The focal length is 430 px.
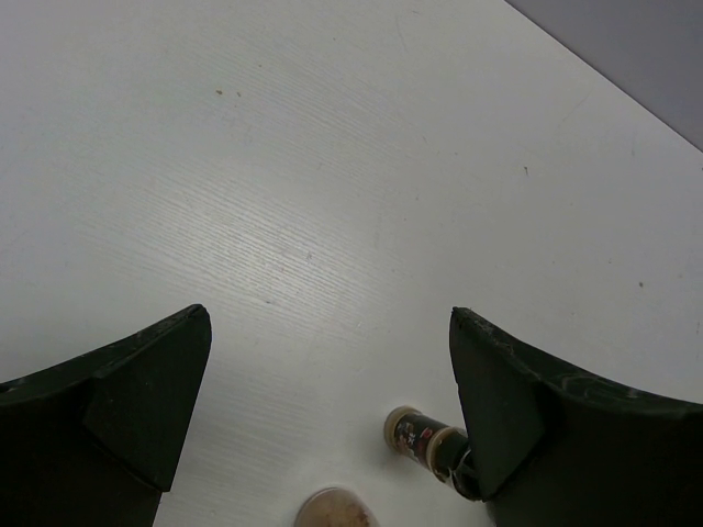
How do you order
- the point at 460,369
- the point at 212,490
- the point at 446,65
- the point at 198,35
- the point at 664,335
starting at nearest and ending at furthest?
the point at 460,369 < the point at 212,490 < the point at 198,35 < the point at 446,65 < the point at 664,335

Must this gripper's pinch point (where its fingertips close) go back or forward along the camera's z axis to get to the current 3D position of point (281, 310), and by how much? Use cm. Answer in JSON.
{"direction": "forward", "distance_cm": 20.2}

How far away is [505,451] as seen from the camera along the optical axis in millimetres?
96

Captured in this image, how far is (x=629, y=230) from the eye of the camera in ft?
1.659

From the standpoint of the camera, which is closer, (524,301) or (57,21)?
(57,21)

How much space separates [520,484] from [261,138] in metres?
0.327

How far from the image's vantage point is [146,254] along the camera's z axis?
0.320 metres

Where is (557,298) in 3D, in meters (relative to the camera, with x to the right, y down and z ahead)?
(0.228, 0.032, 0.456)

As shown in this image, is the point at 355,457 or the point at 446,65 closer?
the point at 355,457

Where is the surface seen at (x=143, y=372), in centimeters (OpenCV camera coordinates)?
(-4.7, 2.5, 10.2)

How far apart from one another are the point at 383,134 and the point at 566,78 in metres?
0.253

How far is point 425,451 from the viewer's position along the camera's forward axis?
1.035 feet

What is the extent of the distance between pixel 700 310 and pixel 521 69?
0.381 meters

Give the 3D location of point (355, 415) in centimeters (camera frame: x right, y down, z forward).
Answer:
(1.0, 12.6, 36.6)

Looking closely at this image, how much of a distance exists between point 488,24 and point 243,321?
39.7 cm

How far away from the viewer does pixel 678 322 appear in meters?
0.523

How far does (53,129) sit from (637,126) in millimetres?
616

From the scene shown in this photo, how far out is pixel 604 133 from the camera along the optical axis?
1.652 ft

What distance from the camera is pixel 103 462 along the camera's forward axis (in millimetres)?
86

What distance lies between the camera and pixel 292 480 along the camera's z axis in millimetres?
343

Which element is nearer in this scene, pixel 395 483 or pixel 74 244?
pixel 74 244

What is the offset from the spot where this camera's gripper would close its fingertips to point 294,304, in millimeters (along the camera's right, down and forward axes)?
(-34, 14, 206)

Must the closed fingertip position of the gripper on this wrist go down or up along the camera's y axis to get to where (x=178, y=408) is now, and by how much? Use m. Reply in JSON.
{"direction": "down", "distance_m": 0.024}

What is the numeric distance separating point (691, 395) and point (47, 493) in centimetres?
66.3

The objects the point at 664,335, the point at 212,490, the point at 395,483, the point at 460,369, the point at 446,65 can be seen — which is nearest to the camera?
the point at 460,369

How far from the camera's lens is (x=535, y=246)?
1.481 ft

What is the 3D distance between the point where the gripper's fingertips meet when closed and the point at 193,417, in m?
0.224
